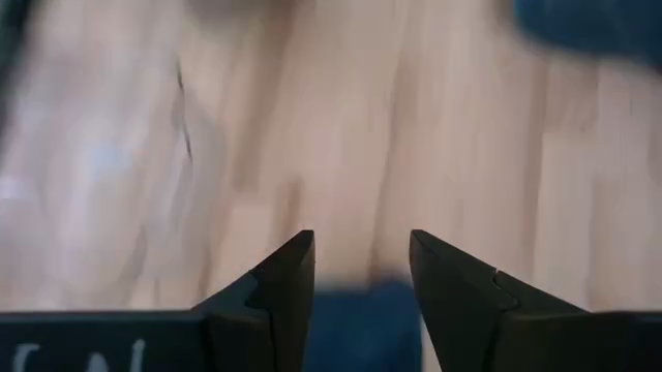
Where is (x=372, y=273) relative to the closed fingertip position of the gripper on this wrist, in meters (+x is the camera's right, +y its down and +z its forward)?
(0.024, 0.054, 0.182)

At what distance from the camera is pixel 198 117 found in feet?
1.051

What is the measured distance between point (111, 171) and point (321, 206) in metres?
0.202

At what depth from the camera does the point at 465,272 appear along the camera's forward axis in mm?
73

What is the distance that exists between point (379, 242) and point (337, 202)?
0.168 ft

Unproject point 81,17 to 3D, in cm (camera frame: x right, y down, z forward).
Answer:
(-26.2, -17.9, 34.4)

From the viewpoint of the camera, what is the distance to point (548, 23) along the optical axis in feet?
0.982

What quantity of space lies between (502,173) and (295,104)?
0.202 metres

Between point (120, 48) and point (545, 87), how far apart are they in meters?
0.421

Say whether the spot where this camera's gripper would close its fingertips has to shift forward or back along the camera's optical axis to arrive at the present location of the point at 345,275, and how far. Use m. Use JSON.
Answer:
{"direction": "forward", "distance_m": 0.182}

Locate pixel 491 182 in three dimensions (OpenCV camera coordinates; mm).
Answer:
(143, -6, 302)

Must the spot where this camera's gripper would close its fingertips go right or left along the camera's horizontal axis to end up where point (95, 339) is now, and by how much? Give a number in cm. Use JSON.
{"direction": "left", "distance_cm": 3.6}

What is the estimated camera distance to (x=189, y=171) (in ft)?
1.022

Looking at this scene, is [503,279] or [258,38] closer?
[503,279]

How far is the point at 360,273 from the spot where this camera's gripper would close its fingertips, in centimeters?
19.0

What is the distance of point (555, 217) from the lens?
29.5 centimetres

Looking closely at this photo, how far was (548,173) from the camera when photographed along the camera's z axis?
0.989 ft

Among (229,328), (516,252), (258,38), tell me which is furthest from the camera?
(258,38)

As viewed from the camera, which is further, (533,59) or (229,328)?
(533,59)

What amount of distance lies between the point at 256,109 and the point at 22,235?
24.5cm

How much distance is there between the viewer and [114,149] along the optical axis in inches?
12.49

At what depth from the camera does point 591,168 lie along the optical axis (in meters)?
0.301

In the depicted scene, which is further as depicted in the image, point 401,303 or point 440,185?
point 440,185

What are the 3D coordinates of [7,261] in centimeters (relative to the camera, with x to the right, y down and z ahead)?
(-29.7, 6.6, 30.2)

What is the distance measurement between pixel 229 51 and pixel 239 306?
325 mm

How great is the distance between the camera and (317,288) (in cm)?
29.0

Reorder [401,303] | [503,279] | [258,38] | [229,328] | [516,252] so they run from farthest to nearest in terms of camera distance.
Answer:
[258,38] > [516,252] > [401,303] > [503,279] > [229,328]
